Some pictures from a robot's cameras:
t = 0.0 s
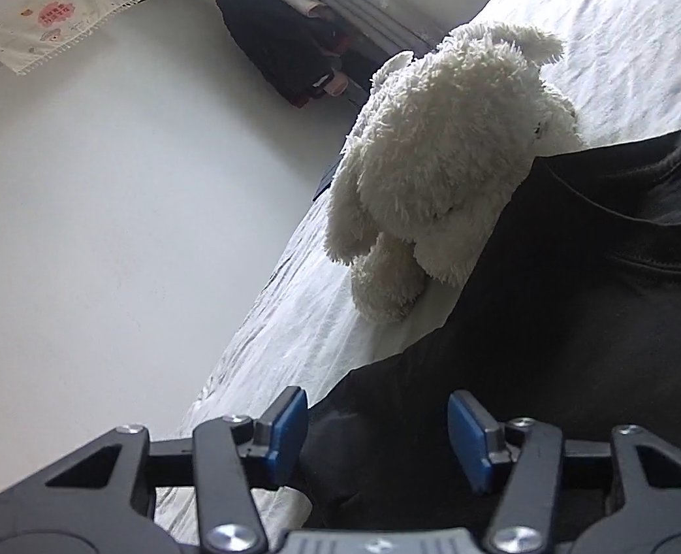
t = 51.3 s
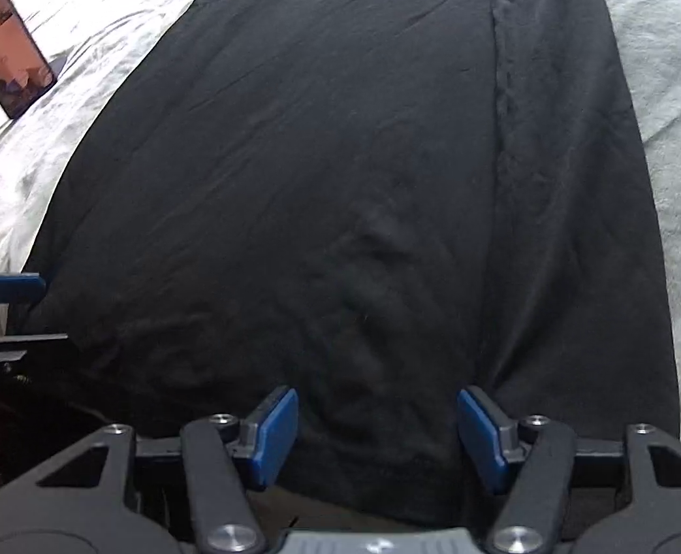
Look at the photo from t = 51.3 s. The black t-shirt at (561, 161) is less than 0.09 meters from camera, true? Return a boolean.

false

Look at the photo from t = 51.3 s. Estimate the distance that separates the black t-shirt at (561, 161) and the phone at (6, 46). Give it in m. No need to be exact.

Approximately 0.57 meters.

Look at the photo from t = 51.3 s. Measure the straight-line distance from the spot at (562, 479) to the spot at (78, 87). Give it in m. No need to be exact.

It's about 0.50 meters.

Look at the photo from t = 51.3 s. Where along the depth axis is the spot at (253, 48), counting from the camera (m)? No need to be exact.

The camera is 0.31 meters from the spot at (253, 48).

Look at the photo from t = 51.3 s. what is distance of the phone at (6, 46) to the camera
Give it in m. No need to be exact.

Approximately 0.41 meters.

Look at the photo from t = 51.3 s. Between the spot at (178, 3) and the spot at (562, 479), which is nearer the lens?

The nearer one is the spot at (562, 479).

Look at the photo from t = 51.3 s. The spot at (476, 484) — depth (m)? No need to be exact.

Close to 0.14 meters.

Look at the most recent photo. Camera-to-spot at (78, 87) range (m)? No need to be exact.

It's about 0.40 meters away.

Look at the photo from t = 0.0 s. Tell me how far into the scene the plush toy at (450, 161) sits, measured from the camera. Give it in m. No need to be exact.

The plush toy at (450, 161) sits about 0.23 meters away.

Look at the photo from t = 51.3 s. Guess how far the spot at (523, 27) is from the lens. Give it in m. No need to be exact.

0.24 meters, roughly.

